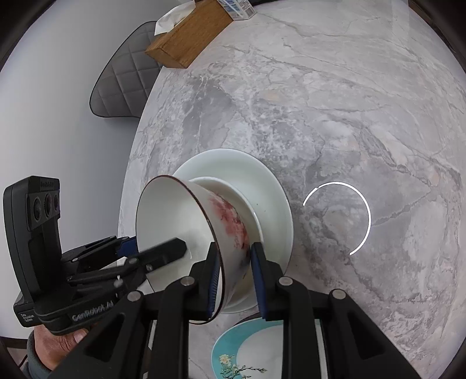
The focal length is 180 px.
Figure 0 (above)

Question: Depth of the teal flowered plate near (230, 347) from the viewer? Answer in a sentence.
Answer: Seen from the camera, the teal flowered plate near (230, 347) lies at a depth of 0.164 metres.

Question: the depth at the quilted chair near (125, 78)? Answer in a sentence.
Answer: Seen from the camera, the quilted chair near (125, 78) lies at a depth of 0.506 metres.

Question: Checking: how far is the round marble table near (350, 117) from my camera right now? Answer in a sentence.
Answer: The distance from the camera to the round marble table near (350, 117) is 0.158 metres.

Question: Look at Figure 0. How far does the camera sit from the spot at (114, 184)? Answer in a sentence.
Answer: The distance from the camera to the spot at (114, 184) is 0.733 metres.

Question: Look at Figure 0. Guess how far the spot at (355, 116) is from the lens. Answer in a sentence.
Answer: The spot at (355, 116) sits 0.154 metres from the camera.

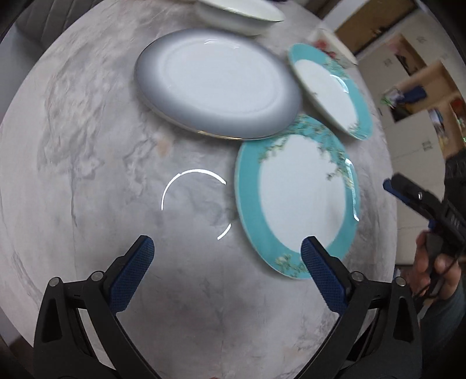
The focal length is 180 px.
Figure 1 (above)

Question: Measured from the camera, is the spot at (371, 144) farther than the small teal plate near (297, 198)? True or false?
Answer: true

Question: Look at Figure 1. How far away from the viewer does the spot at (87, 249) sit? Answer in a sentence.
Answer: Looking through the camera, the spot at (87, 249) is about 0.117 metres away.

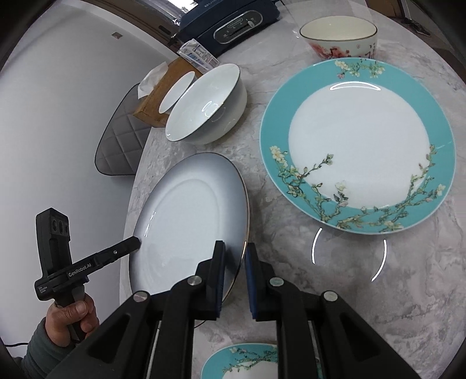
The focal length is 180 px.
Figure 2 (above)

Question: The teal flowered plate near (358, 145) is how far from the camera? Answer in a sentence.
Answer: The z-distance from the camera to the teal flowered plate near (358, 145) is 0.141 metres.

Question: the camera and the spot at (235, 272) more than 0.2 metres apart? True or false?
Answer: false

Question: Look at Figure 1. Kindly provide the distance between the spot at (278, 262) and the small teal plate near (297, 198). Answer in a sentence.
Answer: The 3D distance between the spot at (278, 262) and the small teal plate near (297, 198) comes to 0.071 metres.

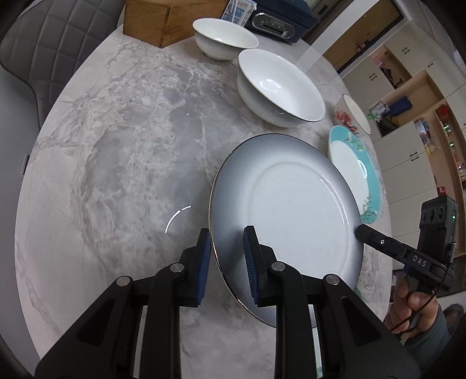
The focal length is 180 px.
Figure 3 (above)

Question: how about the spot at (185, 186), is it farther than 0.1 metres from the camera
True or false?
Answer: true

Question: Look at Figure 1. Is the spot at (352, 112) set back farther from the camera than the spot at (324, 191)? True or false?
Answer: true

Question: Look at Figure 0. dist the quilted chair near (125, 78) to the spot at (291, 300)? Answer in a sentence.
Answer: In the real scene, the quilted chair near (125, 78) and the spot at (291, 300) are separated by 0.848 metres, point to point.

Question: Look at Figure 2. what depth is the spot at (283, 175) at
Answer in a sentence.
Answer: The camera is separated from the spot at (283, 175) by 0.157 metres.

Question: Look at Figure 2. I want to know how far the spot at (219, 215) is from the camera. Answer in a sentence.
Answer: Measured from the camera, the spot at (219, 215) is 0.149 metres away.

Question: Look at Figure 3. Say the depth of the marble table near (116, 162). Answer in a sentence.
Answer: The marble table near (116, 162) has a depth from the camera of 0.164 metres.

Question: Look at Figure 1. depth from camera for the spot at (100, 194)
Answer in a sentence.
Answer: The distance from the camera to the spot at (100, 194) is 0.129 metres.

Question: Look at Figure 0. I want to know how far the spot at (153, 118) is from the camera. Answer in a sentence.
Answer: From the lens, the spot at (153, 118) is about 0.351 metres away.

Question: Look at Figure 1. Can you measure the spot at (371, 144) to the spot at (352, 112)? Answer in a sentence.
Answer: Going straight from the spot at (371, 144) to the spot at (352, 112) covers 0.079 metres.

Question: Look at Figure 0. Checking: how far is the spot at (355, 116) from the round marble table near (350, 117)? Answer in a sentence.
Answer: The Euclidean distance from the spot at (355, 116) to the round marble table near (350, 117) measures 0.007 metres.

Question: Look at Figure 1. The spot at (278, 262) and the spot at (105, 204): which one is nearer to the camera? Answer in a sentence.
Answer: Of the two, the spot at (278, 262) and the spot at (105, 204), the one nearest the camera is the spot at (105, 204).

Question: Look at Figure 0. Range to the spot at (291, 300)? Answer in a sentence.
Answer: The camera sees the spot at (291, 300) at a depth of 0.064 metres.

